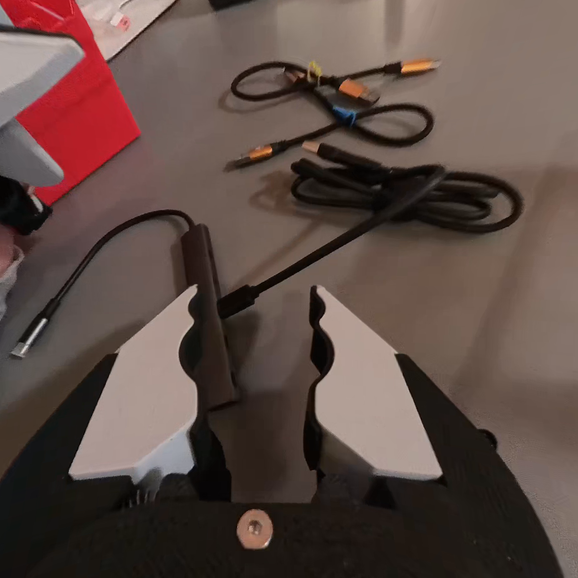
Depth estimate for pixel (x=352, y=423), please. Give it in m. 0.071 m
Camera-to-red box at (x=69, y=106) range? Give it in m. 0.238 m
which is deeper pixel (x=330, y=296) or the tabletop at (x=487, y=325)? the tabletop at (x=487, y=325)
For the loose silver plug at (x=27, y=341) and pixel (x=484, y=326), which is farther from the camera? the loose silver plug at (x=27, y=341)
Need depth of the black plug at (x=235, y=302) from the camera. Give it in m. 0.169 m
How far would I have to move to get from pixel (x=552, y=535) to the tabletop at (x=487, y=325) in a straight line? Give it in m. 0.086 m
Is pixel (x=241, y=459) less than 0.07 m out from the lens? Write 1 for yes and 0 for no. 0
